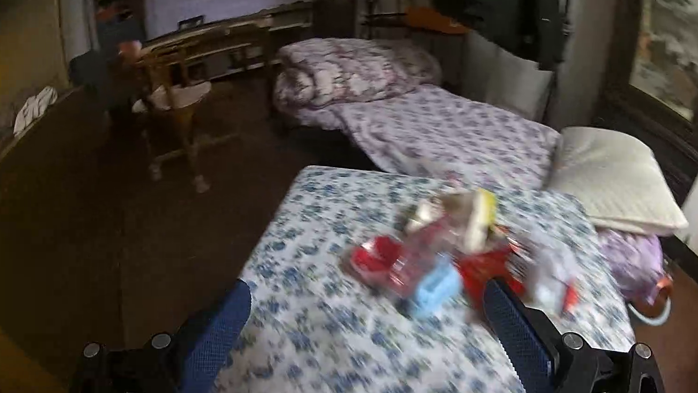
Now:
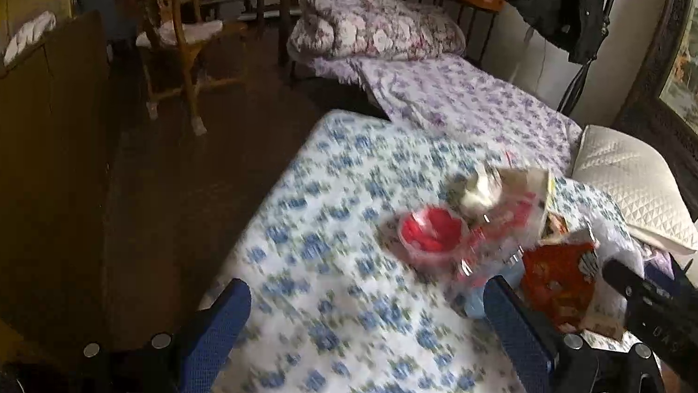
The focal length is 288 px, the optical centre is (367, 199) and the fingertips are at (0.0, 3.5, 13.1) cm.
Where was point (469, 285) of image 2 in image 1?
[405, 294]
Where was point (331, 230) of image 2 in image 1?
[304, 263]
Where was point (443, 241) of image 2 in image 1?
[385, 261]
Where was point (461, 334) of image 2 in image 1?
[408, 333]
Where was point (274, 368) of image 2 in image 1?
[265, 364]
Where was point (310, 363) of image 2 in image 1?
[290, 359]
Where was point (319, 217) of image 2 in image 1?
[295, 255]
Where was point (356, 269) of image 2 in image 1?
[323, 290]
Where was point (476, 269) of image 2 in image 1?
[406, 280]
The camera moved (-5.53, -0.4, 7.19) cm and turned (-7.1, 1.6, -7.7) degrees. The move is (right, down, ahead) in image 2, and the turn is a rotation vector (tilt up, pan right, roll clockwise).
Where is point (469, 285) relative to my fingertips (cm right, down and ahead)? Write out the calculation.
Same point in image 1: (405, 294)
Lens distortion: too large to triangulate
Depth: about 19.2 cm
Right of the camera: about 7.4 cm
Down from the camera: about 6.2 cm
From the fingertips = (right, down, depth) - fingertips = (7.4, 6.2, 19.2) - (0.0, 3.5, 13.1) = (7.4, 2.7, 6.1) cm
Between the fingers? no
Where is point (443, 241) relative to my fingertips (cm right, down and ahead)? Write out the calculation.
Same point in image 1: (385, 261)
Lens distortion: small
With the camera's turn undone = (385, 261) rotated by (7.1, -1.6, 7.7) degrees = (371, 226)
Disparity in x = 371 - 443 = -72 px
Pixels from centre = 371 - 367 = 4 px
Depth = (focal length * move right - pixels from centre * move ahead) / disparity = (288 * (-5.53) - 4 * 7.19) / (-72) = (-1592.64 - 28.76) / (-72) = -1621.4 / (-72) = 22.5 cm
Right of the camera: about 6.1 cm
Down from the camera: about 3.4 cm
From the fingertips = (right, down, depth) - fingertips = (6.1, 3.4, 22.5) - (0.0, 3.5, 13.1) = (6.1, -0.1, 9.4) cm
Between the fingers? no
